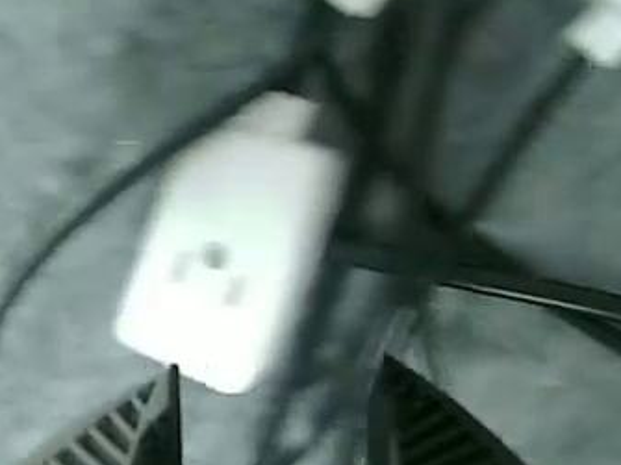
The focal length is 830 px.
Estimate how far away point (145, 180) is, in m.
0.185
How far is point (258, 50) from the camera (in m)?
0.175
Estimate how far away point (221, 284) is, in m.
0.159
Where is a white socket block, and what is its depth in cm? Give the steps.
Location: (228, 271)
Endpoints: (187, 370), (285, 94)
Size in the image = sqrt((285 - 187)^2 + (370 - 94)^2) = 293 px
Actual size: about 5.7 cm
Depth = focal length * actual size / size in the image = 830 * 5.7 / 293 = 16.1 cm
